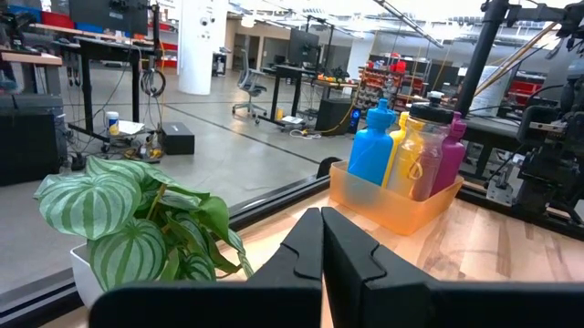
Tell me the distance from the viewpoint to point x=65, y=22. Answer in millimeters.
Around 2667 millimeters
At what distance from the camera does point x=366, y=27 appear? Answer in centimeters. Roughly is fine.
Around 513 centimeters
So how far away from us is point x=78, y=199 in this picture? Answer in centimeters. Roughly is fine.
Around 19 centimeters
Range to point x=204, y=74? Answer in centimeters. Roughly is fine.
Around 564 centimeters
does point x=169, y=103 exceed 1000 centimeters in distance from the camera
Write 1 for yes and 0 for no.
0
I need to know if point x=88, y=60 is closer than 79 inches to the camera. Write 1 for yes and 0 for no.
0
